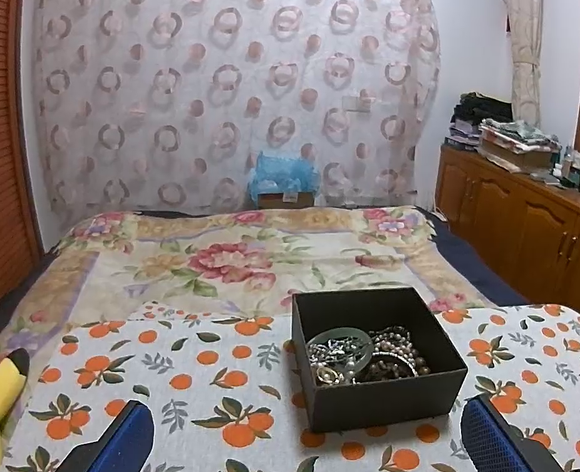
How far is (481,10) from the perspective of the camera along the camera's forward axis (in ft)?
6.340

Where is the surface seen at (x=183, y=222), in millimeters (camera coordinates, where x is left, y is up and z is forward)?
(413, 60, 1459)

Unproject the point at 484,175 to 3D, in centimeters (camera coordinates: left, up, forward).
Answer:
(-103.1, 35.6, 187.1)

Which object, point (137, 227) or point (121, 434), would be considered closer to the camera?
point (121, 434)

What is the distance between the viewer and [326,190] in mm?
2260

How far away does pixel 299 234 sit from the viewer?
1.399m

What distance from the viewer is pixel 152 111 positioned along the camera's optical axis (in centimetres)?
195.3

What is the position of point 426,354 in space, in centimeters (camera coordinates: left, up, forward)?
(-13.2, -11.2, 34.2)

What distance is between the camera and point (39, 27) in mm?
1615

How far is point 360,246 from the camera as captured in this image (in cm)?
131.7

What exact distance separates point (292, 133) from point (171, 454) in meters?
2.040

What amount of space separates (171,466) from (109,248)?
110.4cm

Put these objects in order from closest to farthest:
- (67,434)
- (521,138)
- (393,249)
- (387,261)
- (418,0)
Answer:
(67,434), (387,261), (393,249), (521,138), (418,0)

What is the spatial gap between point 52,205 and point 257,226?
1451 millimetres

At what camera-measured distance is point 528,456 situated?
0.068 metres

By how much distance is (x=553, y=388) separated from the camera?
1.023ft

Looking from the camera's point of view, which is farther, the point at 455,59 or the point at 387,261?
the point at 455,59

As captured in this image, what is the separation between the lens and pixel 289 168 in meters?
2.156

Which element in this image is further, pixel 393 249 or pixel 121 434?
pixel 393 249

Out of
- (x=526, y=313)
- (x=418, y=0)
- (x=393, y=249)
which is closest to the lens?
(x=526, y=313)

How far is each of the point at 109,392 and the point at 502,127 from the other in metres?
1.959

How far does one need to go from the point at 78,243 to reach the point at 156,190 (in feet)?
3.101

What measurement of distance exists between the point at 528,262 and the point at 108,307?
1.690 m
